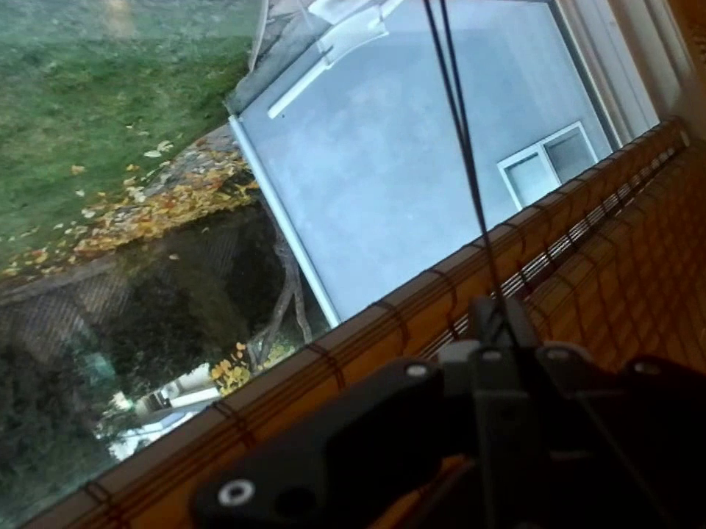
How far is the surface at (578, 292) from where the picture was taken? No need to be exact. 40 cm.
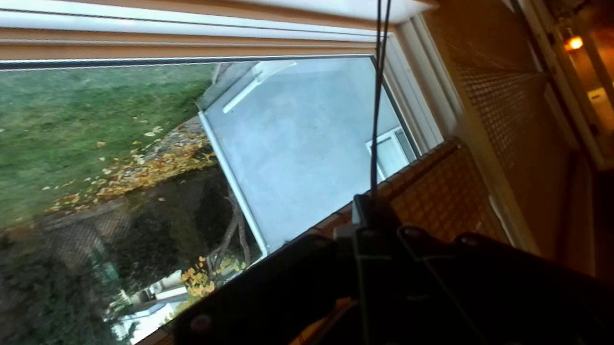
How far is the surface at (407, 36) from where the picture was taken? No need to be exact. 87 cm.
